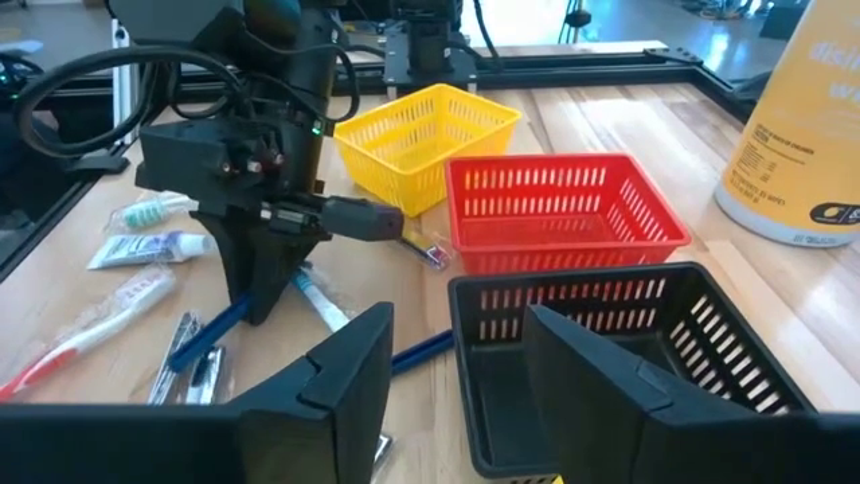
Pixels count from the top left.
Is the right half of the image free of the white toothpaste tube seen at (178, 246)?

Yes.

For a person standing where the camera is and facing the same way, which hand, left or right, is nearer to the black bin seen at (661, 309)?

Right.

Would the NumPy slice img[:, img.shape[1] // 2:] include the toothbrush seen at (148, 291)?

No.

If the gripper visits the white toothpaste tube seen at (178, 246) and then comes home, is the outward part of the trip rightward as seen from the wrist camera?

No.

